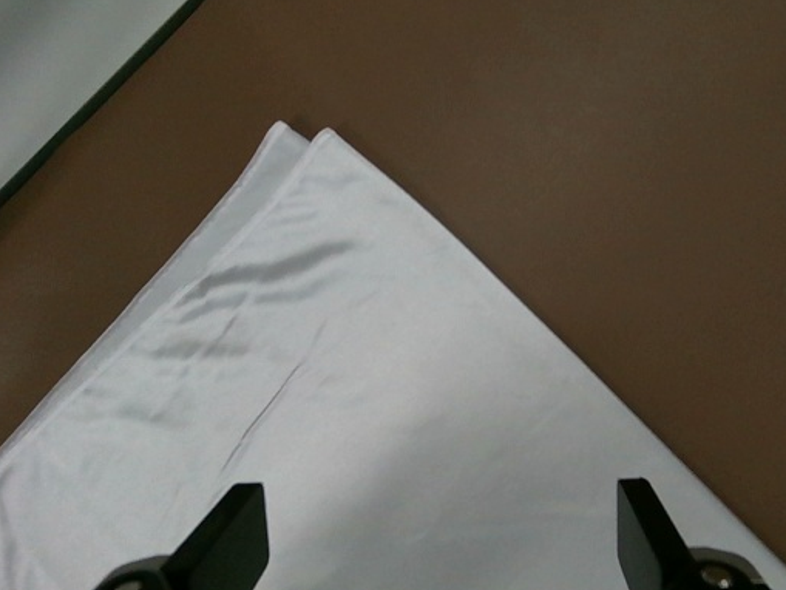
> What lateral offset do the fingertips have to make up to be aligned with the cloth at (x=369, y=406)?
9.5cm to the left
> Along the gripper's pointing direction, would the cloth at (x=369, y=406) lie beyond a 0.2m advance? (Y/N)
Y
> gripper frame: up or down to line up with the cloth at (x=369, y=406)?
down
